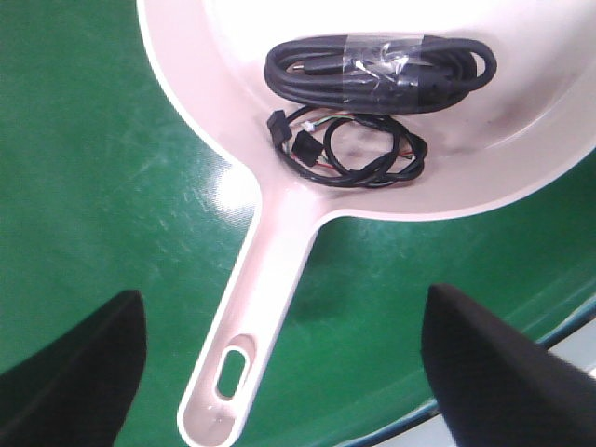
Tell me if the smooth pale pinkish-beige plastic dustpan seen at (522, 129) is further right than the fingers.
yes

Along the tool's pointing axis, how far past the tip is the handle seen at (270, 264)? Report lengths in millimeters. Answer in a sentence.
The gripper's remaining advance to be level with the handle seen at (270, 264) is 80 mm.

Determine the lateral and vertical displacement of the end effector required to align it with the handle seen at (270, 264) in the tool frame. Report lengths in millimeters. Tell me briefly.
You'd move 5 mm left and 29 mm down.

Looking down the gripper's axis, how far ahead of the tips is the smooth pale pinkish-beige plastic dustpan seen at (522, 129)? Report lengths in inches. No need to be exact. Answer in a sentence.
The axial distance from the jaws to the smooth pale pinkish-beige plastic dustpan seen at (522, 129) is 4 in.

